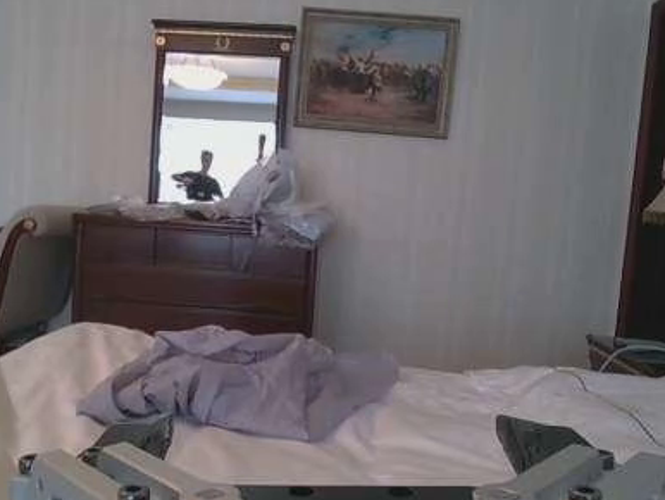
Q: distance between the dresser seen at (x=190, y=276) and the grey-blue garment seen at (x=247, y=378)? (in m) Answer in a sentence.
The estimated distance from the grey-blue garment seen at (x=247, y=378) to the dresser seen at (x=190, y=276) is 2.07 metres.
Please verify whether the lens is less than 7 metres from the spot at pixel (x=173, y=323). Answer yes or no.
yes
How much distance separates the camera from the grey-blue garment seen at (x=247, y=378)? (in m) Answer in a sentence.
The z-distance from the camera to the grey-blue garment seen at (x=247, y=378) is 1.13 metres.
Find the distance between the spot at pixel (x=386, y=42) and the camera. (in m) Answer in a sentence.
The distance from the camera to the spot at pixel (x=386, y=42) is 3.52 metres.
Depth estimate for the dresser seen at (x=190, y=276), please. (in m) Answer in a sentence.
Along the camera's viewing axis, the dresser seen at (x=190, y=276) is 3.13 metres out.
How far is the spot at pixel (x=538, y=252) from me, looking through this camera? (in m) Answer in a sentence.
The distance between the camera and the spot at pixel (x=538, y=252) comes out to 3.56 metres.
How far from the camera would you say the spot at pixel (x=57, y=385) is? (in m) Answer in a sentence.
From where the picture was taken, the spot at pixel (x=57, y=385) is about 1.20 metres away.
